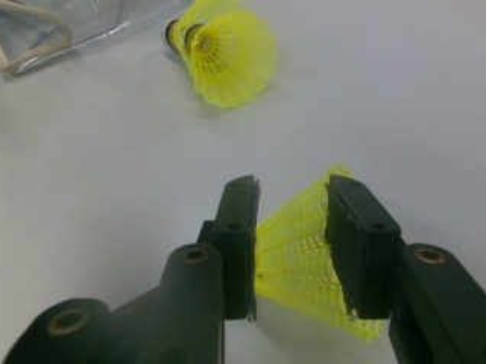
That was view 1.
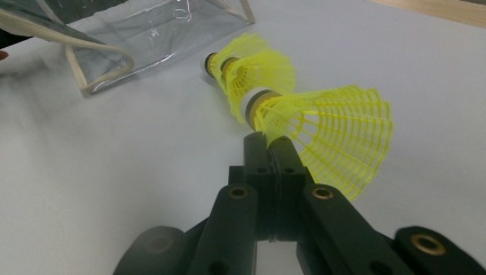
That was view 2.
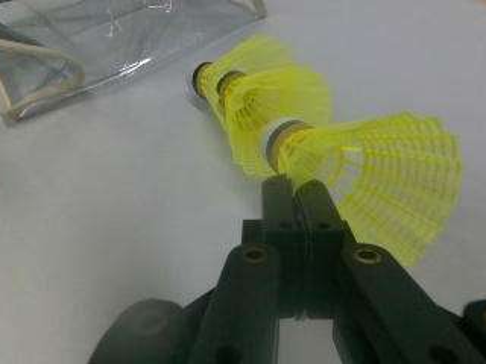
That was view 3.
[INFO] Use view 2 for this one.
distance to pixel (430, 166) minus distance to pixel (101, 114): -9.6 centimeters.
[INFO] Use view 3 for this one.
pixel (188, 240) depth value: 18.0 centimeters.
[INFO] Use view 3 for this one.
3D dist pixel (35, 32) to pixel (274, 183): 38.5 centimeters.
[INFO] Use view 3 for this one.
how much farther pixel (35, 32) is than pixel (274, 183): 25.8 centimeters.
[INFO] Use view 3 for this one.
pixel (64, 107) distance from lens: 27.3 centimeters.
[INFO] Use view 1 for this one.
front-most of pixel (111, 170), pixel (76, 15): Pixel (111, 170).
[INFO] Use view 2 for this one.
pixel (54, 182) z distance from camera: 21.8 centimeters.
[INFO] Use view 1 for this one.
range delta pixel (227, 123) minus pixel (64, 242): 3.9 centimeters.
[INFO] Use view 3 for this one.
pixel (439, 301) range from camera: 14.2 centimeters.
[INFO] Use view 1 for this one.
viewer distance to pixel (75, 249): 19.2 centimeters.
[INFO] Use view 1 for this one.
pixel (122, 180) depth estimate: 21.6 centimeters.
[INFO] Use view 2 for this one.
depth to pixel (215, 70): 24.1 centimeters.
